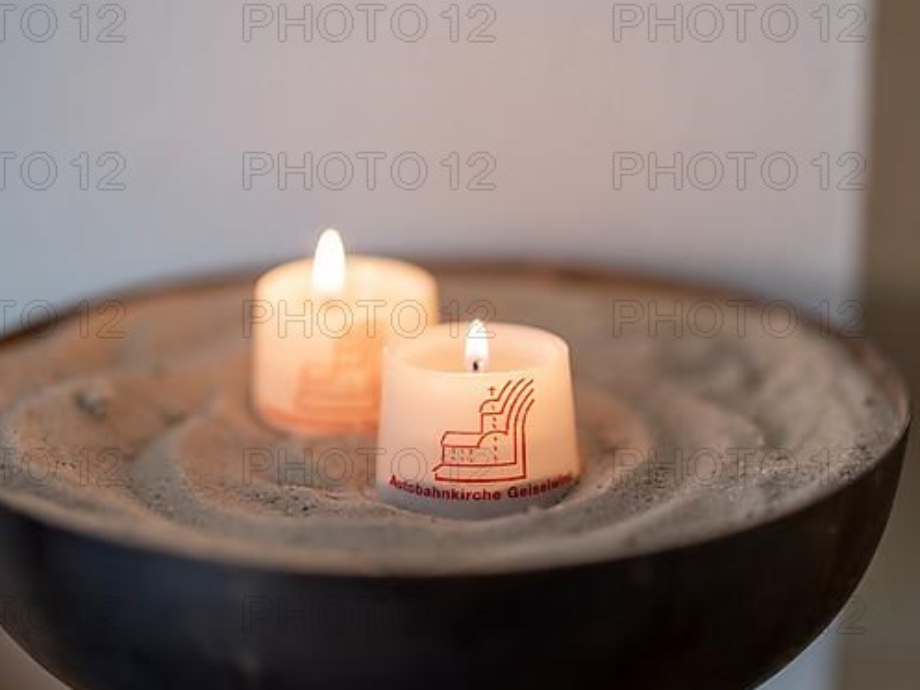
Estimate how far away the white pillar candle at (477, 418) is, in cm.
69.1
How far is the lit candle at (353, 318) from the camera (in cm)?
74.6
